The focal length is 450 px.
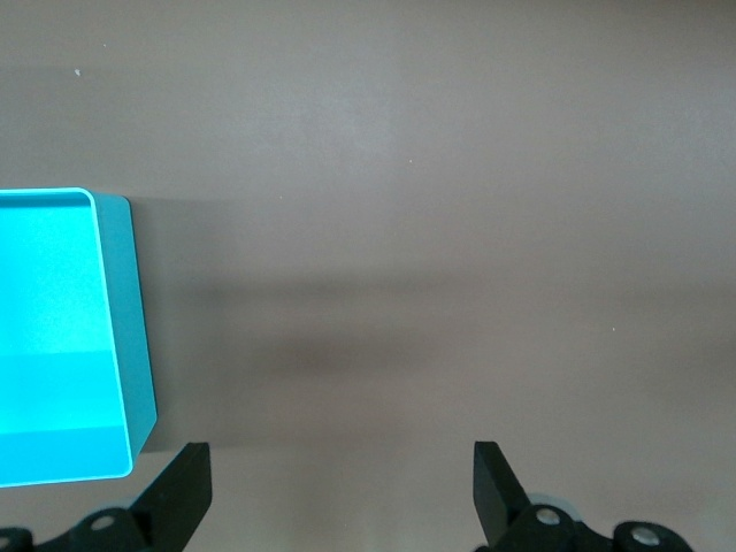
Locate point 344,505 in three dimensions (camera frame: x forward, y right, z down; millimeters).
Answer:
(654, -40, 331)

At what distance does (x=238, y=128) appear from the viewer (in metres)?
0.529

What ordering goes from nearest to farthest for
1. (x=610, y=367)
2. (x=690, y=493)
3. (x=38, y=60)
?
(x=38, y=60) < (x=610, y=367) < (x=690, y=493)

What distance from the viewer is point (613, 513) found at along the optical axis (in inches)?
27.62

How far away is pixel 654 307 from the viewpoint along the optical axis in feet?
2.065

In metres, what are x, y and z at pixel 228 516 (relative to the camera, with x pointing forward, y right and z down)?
(0.643, -0.208, 0.343)

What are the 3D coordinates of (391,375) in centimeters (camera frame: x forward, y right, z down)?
(61.5, 2.8, 13.0)

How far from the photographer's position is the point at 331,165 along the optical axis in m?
0.547

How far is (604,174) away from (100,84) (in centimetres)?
62.6

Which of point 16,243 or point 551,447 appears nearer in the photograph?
point 16,243

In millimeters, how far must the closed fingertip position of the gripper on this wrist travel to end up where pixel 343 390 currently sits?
459

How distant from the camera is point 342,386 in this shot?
61.3 cm

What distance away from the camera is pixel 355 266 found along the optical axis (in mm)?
577

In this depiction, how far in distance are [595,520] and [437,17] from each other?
766 millimetres

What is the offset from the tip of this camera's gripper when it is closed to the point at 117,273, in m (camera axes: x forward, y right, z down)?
(0.322, -0.268, -0.071)

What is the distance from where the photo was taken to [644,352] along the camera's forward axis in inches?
25.33

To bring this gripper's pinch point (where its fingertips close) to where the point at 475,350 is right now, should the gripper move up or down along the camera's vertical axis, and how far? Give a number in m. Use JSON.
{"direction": "down", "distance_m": 0.034}

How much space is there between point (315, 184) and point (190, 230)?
0.542ft

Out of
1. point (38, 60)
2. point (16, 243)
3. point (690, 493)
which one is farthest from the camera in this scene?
point (690, 493)

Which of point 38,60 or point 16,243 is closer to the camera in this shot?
point 38,60

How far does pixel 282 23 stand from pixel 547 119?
0.341m

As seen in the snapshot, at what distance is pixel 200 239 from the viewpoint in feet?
1.816

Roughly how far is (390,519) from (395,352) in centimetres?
26.8

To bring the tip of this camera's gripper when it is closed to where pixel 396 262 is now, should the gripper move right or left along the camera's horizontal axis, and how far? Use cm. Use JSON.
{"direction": "right", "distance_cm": 4.2}

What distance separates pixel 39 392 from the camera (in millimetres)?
576

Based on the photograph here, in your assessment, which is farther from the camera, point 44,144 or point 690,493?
point 690,493

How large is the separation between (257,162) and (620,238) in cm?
48.9
